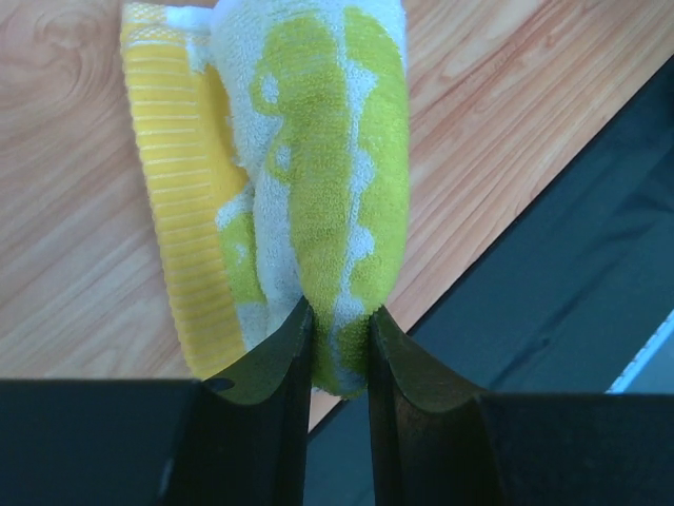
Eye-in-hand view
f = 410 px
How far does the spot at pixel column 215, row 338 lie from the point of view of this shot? I'd estimate 14.6 cm.
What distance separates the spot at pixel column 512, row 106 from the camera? It's roughly 18.9 cm from the lens.
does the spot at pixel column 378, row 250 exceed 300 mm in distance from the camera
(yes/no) No.
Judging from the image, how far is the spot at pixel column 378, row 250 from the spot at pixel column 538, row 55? It comes to 14.0 cm.
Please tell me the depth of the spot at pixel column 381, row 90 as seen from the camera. I'd say 12.0 cm.
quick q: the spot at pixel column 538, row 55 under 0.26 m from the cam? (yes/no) Yes.
